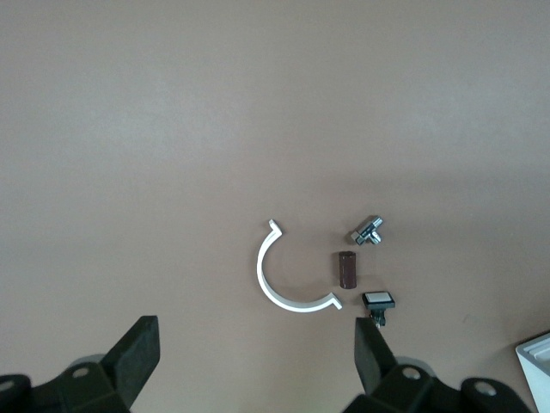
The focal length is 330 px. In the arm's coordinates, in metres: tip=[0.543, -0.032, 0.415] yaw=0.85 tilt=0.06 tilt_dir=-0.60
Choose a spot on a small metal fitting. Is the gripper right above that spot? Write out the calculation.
Small metal fitting: pixel (367, 232)
Going straight down, the gripper lands at: (270, 211)
Gap right in the image ≈ 0.166 m
Gap up in the image ≈ -0.037 m
Image right, in the arm's axes = (cos(yaw), sin(yaw)) = (cos(0.85), sin(0.85)) = (0.660, 0.751)
Image up, in the arm's axes = (-sin(yaw), cos(yaw)) = (-0.751, 0.660)
Move = gap right × image right + gap up × image up = 0.166 × (0.660, 0.751) + (-0.037) × (-0.751, 0.660) = (0.137, 0.100) m
New position = tip + move = (0.543, -0.032) + (0.137, 0.100) = (0.680, 0.068) m
Length of the move = √(0.137² + 0.100²) = 0.170 m
Lined up (within 0.02 m)? 0.170 ≥ 0.02, so no
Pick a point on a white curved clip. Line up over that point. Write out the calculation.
White curved clip: pixel (293, 305)
Going straight down, the gripper lands at: (270, 211)
Gap right in the image ≈ 0.039 m
Gap up in the image ≈ -0.171 m
Image right, in the arm's axes = (cos(yaw), sin(yaw)) = (cos(0.85), sin(0.85)) = (0.660, 0.751)
Image up, in the arm's axes = (-sin(yaw), cos(yaw)) = (-0.751, 0.660)
Move = gap right × image right + gap up × image up = 0.039 × (0.660, 0.751) + (-0.171) × (-0.751, 0.660) = (0.154, -0.084) m
New position = tip + move = (0.543, -0.032) + (0.154, -0.084) = (0.697, -0.116) m
Length of the move = √(0.154² + (-0.084)²) = 0.175 m
Lined up before moving (within 0.02 m)? 0.175 ≥ 0.02, so no
